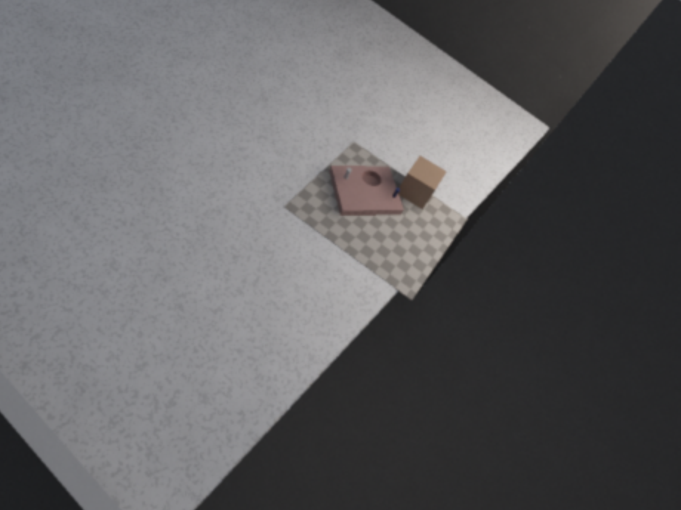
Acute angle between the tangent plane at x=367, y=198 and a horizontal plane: 0 deg
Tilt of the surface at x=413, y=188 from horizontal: 89 deg
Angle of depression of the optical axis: 54 deg
